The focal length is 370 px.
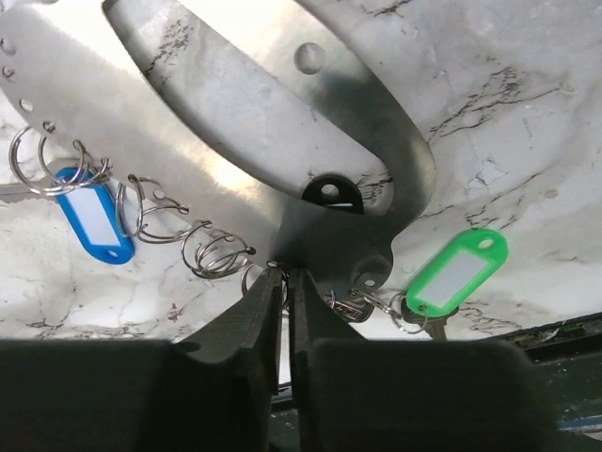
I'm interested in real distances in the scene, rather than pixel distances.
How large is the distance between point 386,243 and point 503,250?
44 millimetres

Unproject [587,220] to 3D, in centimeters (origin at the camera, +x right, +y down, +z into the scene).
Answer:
(10.0, -0.3, 12.8)

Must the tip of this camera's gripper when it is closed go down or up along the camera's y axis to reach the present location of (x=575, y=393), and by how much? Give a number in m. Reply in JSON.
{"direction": "down", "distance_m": 0.067}

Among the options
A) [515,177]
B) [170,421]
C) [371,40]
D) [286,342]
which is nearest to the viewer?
[170,421]

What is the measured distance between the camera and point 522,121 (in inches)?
4.32

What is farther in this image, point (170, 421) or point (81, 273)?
point (81, 273)

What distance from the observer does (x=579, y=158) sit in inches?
4.52

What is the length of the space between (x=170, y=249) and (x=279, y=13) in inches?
4.06

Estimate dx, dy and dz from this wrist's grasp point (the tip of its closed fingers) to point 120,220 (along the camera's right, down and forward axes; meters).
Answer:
(-0.069, -0.023, 0.002)

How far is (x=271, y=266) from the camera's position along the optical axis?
0.152 m

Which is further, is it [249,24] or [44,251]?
[44,251]

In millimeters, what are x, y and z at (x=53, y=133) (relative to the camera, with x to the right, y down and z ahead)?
(-87, -34, 126)

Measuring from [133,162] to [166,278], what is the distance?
0.205ft

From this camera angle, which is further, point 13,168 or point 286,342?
point 286,342

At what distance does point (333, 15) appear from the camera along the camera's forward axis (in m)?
0.098

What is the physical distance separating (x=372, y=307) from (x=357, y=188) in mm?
61

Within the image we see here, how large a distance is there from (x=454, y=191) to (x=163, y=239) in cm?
11.7

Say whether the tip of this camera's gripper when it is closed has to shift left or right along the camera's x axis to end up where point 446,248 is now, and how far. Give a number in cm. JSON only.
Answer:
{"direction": "right", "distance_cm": 6.2}

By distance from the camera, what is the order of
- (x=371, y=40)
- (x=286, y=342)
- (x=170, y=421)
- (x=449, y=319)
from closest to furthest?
(x=170, y=421)
(x=371, y=40)
(x=449, y=319)
(x=286, y=342)

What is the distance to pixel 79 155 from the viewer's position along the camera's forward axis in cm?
13.0

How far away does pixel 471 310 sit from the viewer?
0.163 meters

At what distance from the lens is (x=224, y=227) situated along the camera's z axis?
14.5 cm

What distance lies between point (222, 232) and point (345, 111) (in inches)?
2.66

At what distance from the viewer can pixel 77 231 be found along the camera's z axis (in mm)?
157

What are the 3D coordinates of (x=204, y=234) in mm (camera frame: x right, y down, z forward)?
(-40, 1, 149)

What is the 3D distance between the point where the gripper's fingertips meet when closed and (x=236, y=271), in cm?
2.6

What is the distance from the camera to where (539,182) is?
0.121 metres
